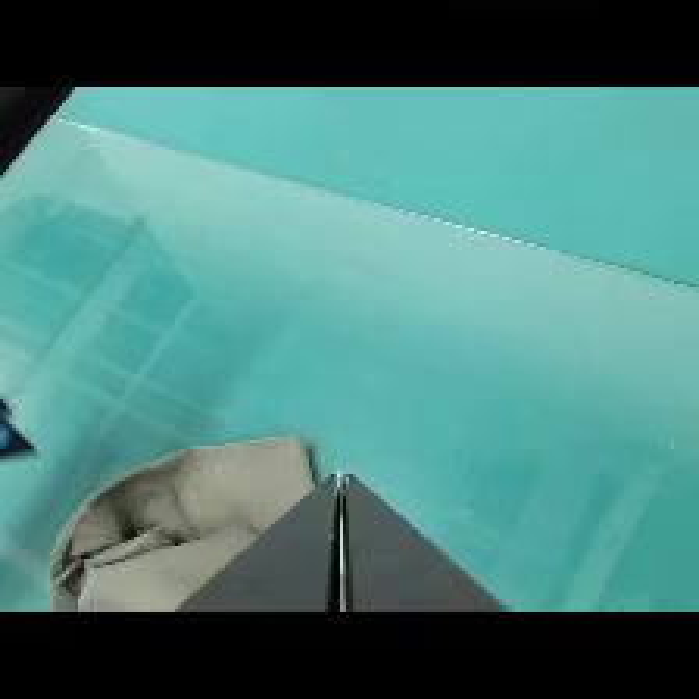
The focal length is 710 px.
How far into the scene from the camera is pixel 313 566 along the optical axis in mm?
120

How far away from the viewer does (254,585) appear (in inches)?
4.37

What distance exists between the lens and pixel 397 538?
0.420 feet

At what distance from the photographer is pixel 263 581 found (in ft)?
0.367

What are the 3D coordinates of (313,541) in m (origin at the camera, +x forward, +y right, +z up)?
(0.129, 0.002, -0.028)

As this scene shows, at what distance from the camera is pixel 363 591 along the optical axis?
114 mm

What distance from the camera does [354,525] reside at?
0.137 metres

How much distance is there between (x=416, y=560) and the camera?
0.391 ft

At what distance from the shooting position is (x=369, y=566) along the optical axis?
11.9 cm

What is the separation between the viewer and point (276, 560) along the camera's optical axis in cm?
12.0
